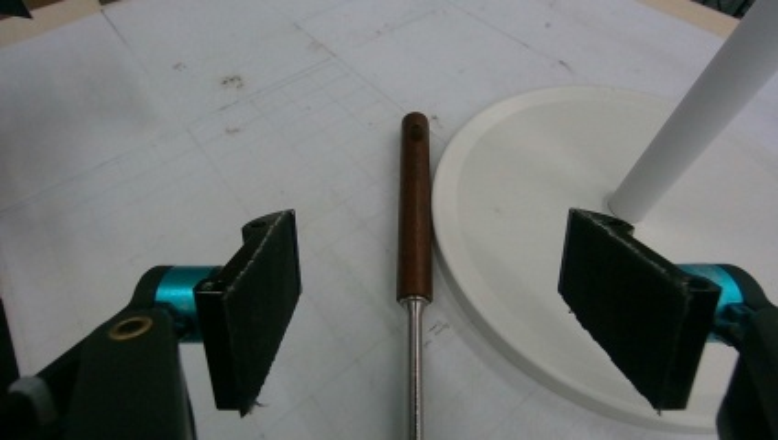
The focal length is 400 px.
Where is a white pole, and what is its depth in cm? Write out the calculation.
Location: (707, 99)
Edge pixels: (683, 98), (723, 128)
Apparent span = √((723 − 683)² + (128 − 98)²) = 50 px
Physical span ≈ 1.9 cm
Depth = focal length × physical span ÷ apparent span = 400 × 1.9 ÷ 50 = 15.2 cm
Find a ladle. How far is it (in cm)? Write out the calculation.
Location: (415, 230)
Edge pixels: (397, 275), (432, 275)
Apparent span = 432 − 397 = 35 px
Physical span ≈ 1.7 cm
Depth = focal length × physical span ÷ apparent span = 400 × 1.7 ÷ 35 = 19.4 cm
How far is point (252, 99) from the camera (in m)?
0.29
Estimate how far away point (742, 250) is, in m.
0.19
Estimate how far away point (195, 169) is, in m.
0.25
